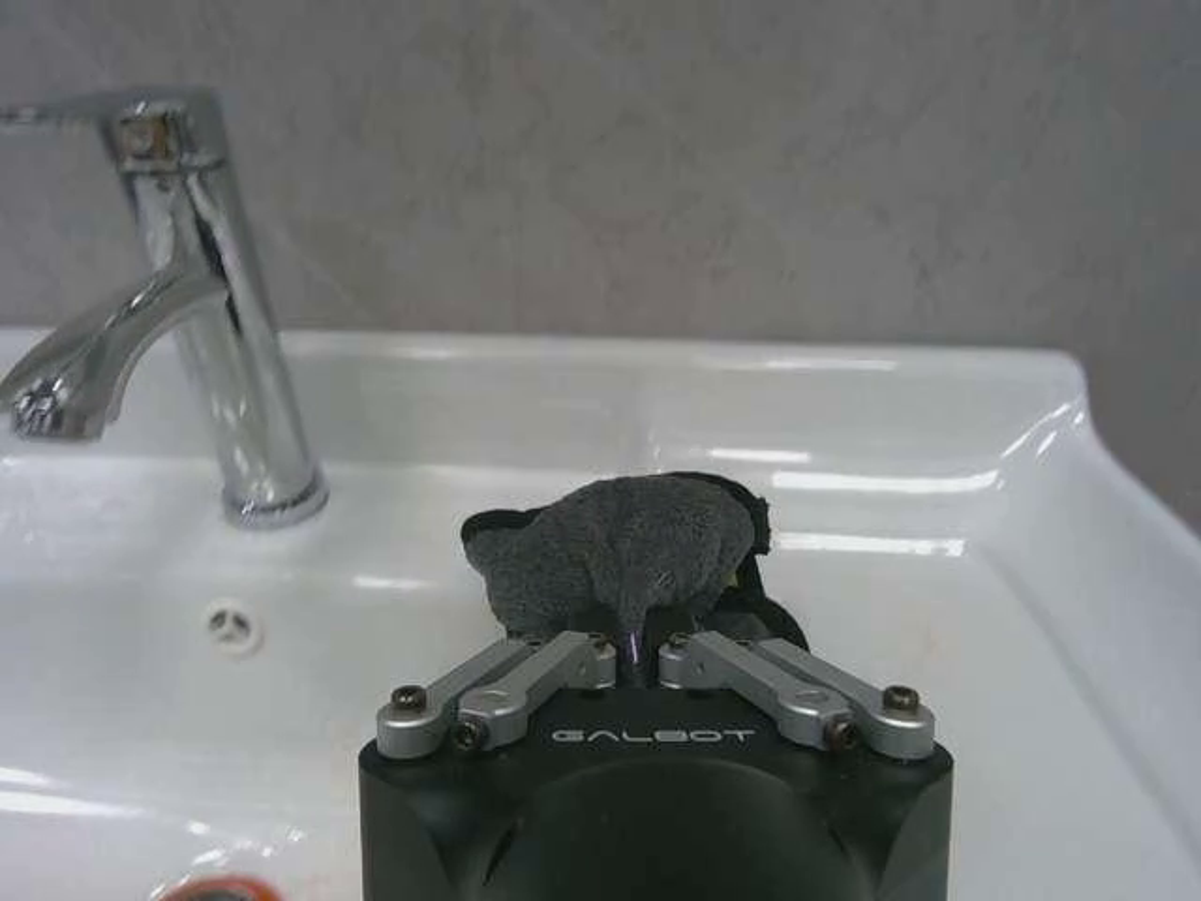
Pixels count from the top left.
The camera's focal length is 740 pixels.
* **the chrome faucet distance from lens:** 264 millimeters
